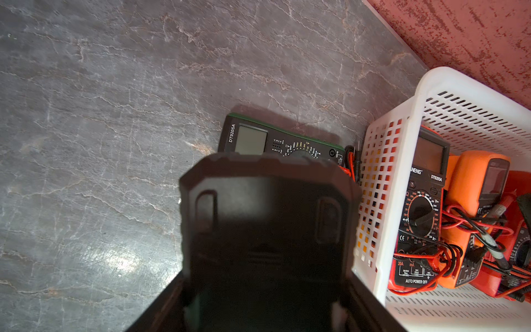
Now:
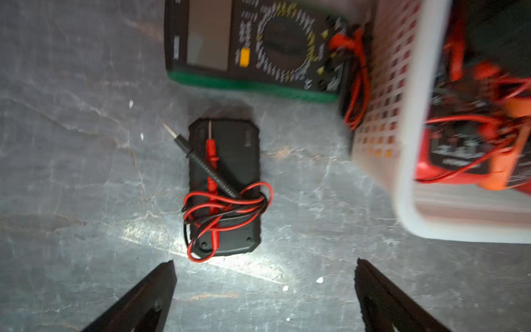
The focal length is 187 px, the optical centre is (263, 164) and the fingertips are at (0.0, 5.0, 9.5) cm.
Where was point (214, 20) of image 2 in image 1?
[253, 151]
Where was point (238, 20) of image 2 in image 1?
[270, 151]
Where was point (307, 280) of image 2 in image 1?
out of view
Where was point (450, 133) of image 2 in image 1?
[410, 260]
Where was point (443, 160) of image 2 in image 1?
[406, 280]
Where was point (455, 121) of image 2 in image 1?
[412, 257]
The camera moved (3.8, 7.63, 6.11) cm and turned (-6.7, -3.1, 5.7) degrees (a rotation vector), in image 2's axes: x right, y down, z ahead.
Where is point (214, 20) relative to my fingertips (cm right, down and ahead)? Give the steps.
Same point in image 1: (253, 151)
Lens distortion: small
Corrected for the turn = (253, 151) rotated by (6.7, 3.1, -5.7) degrees = (261, 129)
Disparity in y = 129 - 20 = 109 px
Pixels from centre = 129 - 164 = -35 px
Depth = (focal length * move down - pixels from centre * move ahead) / disparity = (187 * 7.63 - (-35) * 6.11) / 109 = (1426.81 - (-213.85)) / 109 = 1640.66 / 109 = 15.1 cm
Right of the camera ≈ -4.0 cm
Down from the camera ≈ -11.0 cm
From the fingertips = (right, down, depth) - fingertips = (-4.0, -11.0, 15.1) - (0.0, 5.0, 9.5) = (-4.0, -16.0, 5.6) cm
Between the fingers? no
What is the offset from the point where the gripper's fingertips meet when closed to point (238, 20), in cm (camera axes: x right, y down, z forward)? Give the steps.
Same point in image 1: (270, 151)
Lens distortion: small
Corrected for the turn = (270, 151) rotated by (6.7, 3.1, -5.7) degrees = (278, 128)
Disparity in y = 128 - 20 = 108 px
Pixels from centre = 128 - 164 = -36 px
Depth = (focal length * move down - pixels from centre * move ahead) / disparity = (187 * 7.63 - (-36) * 6.11) / 108 = (1426.81 - (-219.96)) / 108 = 1646.77 / 108 = 15.2 cm
Right of the camera ≈ -2.1 cm
Down from the camera ≈ -10.9 cm
From the fingertips = (right, down, depth) - fingertips = (-2.1, -10.9, 15.2) - (0.0, 5.0, 9.5) = (-2.1, -15.9, 5.7) cm
Between the fingers? no
